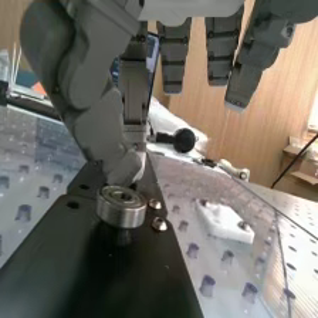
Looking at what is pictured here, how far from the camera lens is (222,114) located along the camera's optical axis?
273.1 centimetres

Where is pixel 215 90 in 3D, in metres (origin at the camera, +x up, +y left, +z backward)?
(0.702, -0.736, -2.649)

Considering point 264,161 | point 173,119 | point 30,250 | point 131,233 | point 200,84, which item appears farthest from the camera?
point 264,161

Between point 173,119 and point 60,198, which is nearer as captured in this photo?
point 60,198

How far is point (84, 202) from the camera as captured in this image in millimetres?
114

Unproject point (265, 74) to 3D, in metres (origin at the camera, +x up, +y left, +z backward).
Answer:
(0.918, -1.525, -2.802)

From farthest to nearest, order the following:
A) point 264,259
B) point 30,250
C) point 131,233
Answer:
1. point 264,259
2. point 131,233
3. point 30,250

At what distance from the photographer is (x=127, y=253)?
86 mm

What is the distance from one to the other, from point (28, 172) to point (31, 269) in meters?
0.10

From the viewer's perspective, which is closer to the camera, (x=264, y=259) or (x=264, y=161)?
(x=264, y=259)

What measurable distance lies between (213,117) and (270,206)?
254.4 cm

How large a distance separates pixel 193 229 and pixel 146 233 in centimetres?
5.2

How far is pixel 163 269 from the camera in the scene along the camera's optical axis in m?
0.08

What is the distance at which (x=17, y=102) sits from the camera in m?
0.76

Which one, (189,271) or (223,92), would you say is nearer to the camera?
(189,271)

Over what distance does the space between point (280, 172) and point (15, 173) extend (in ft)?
11.71

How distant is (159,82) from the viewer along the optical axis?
106.14 inches

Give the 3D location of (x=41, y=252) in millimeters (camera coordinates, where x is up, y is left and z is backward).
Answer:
(-26, 44, -72)

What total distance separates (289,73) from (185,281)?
3522 millimetres

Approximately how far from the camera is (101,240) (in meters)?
0.09

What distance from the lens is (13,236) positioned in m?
0.09

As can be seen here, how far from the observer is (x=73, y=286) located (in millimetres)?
63

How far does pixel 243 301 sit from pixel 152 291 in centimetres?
5.2
